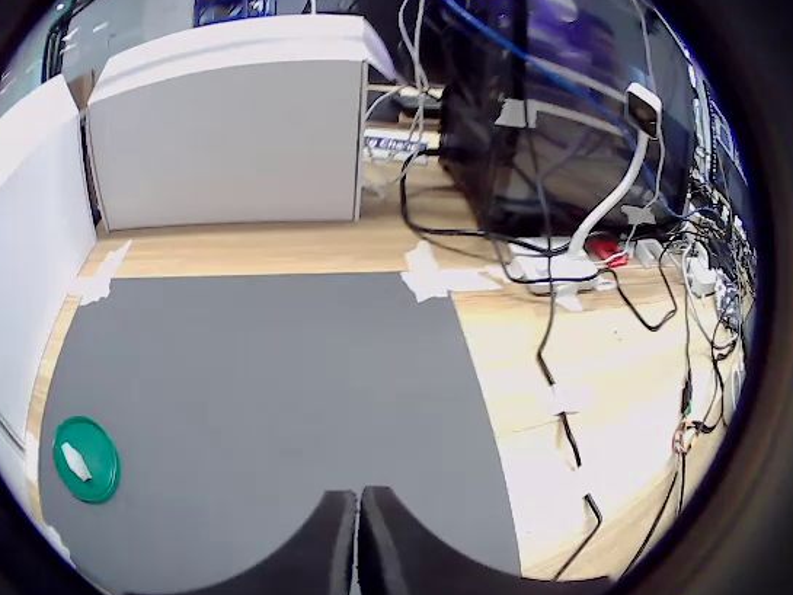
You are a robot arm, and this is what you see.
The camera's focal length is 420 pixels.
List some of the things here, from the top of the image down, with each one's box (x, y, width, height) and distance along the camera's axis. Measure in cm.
1. white desk camera stand: [509, 83, 153, 212], 25.1 cm
2. small white object: [495, 97, 33, 31], 36.0 cm
3. small white object: [620, 205, 36, 20], 45.3 cm
4. red object: [588, 239, 41, 29], 45.1 cm
5. small white object: [634, 239, 28, 29], 43.9 cm
6. small white object: [70, 240, 62, 66], 36.8 cm
7. small white object: [400, 241, 48, 62], 39.9 cm
8. small white object: [441, 269, 60, 23], 39.9 cm
9. small white object: [556, 284, 27, 29], 37.9 cm
10. small white object: [551, 384, 43, 32], 27.7 cm
11. green round plate: [52, 416, 69, 87], 21.1 cm
12. small white object: [61, 442, 31, 40], 18.0 cm
13. small white object: [570, 467, 22, 31], 21.4 cm

